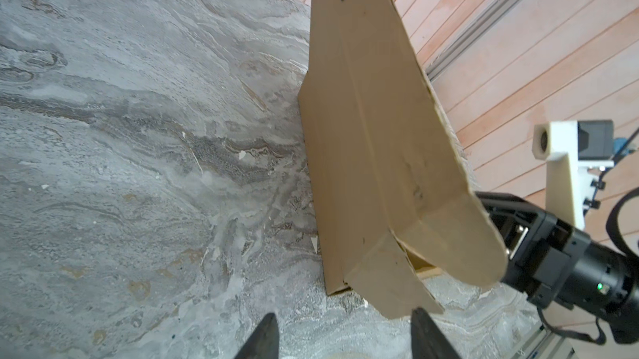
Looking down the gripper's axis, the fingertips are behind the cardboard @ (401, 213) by 4 cm.
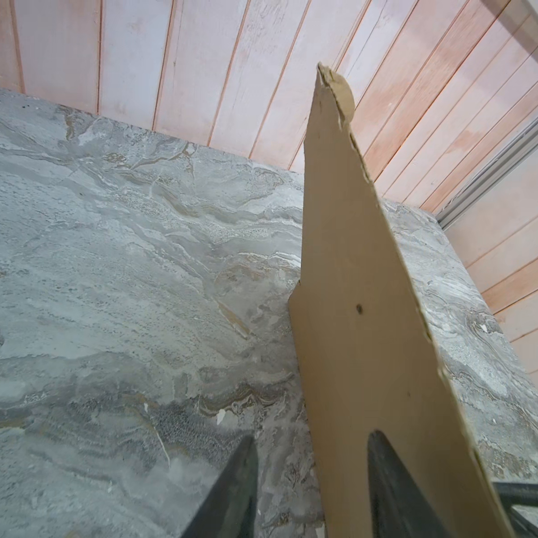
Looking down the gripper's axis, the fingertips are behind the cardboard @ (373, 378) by 4 cm.
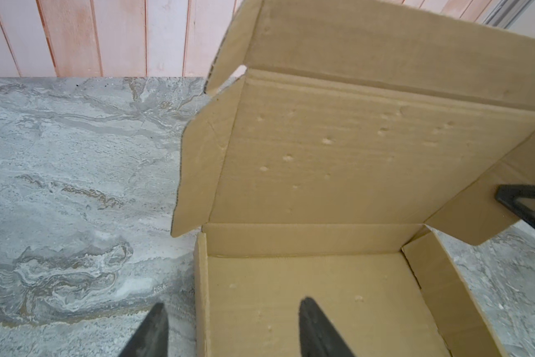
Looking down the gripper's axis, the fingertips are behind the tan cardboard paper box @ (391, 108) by 13 cm.
